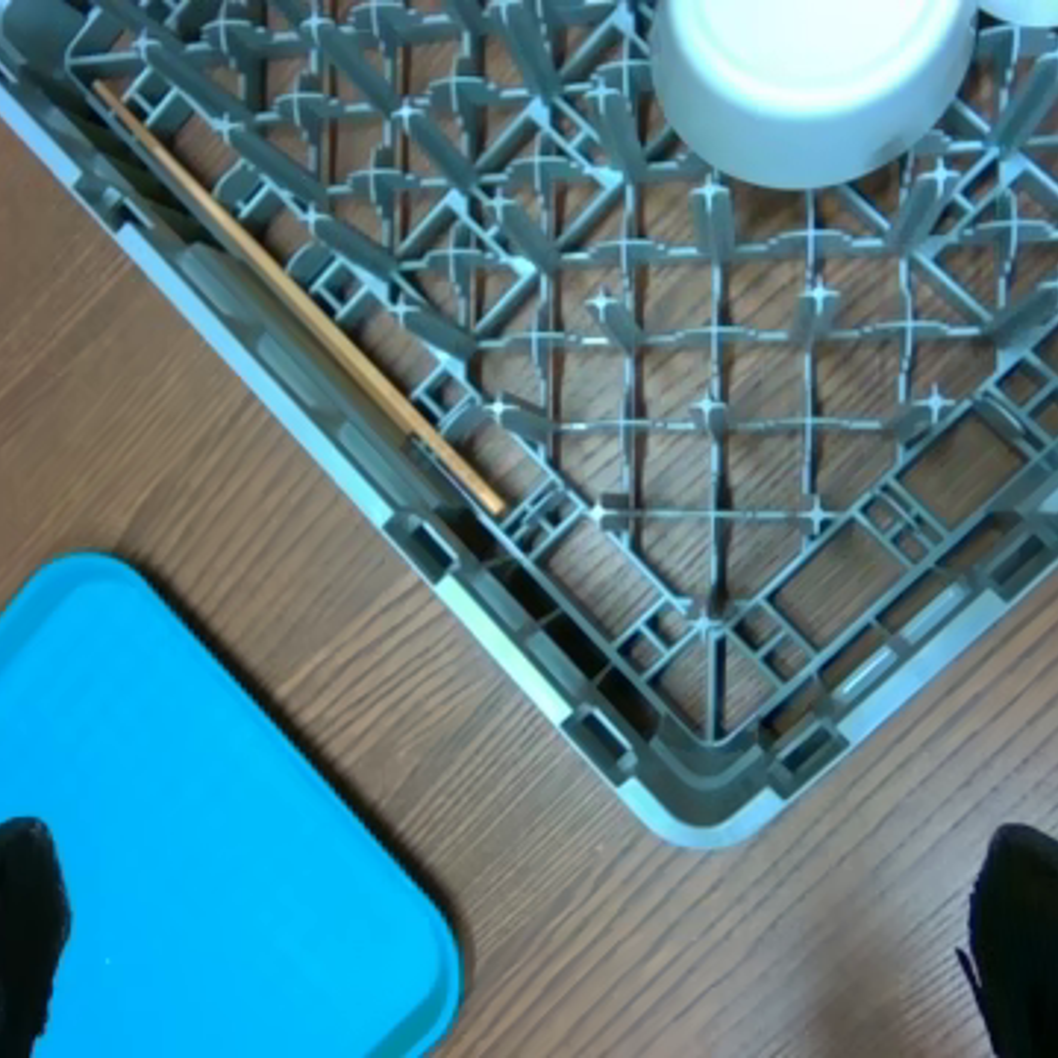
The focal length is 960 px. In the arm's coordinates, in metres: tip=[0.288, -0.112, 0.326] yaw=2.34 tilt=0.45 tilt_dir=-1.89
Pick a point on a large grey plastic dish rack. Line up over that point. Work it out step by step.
Large grey plastic dish rack: at (709, 750)
Going straight down, the gripper lands at: (682, 585)
Gap right in the picture ~ 0.012 m
Gap up in the picture ~ -0.066 m
Picture right, in the arm's axes = (cos(yaw), sin(yaw)) = (cos(2.34), sin(2.34)) = (-0.696, 0.718)
Picture up, in the arm's axes = (-sin(yaw), cos(yaw)) = (-0.718, -0.696)
Move = gap right * picture right + gap up * picture up = 0.012 * (-0.696, 0.718) + (-0.066) * (-0.718, -0.696) = (0.039, 0.055) m
Target = tip + move = (0.288, -0.112) + (0.039, 0.055) = (0.327, -0.057) m
Distance to move = sqrt(0.039**2 + 0.055**2) = 0.067 m
Lined up before the move (within 0.02 m)? 0.067 >= 0.02, so no
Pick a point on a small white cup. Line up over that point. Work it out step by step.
Small white cup: at (800, 83)
Going straight down, the gripper lands at: (682, 585)
Gap right in the picture ~ 0.041 m
Gap up in the picture ~ 0.175 m
Picture right, in the arm's axes = (cos(yaw), sin(yaw)) = (cos(2.34), sin(2.34)) = (-0.696, 0.718)
Picture up, in the arm's axes = (-sin(yaw), cos(yaw)) = (-0.718, -0.696)
Move = gap right * picture right + gap up * picture up = 0.041 * (-0.696, 0.718) + 0.175 * (-0.718, -0.696) = (-0.154, -0.092) m
Target = tip + move = (0.288, -0.112) + (-0.154, -0.092) = (0.134, -0.204) m
Distance to move = sqrt((-0.154)**2 + (-0.092)**2) = 0.179 m
Lined up before the move (within 0.02 m)? 0.179 >= 0.02, so no
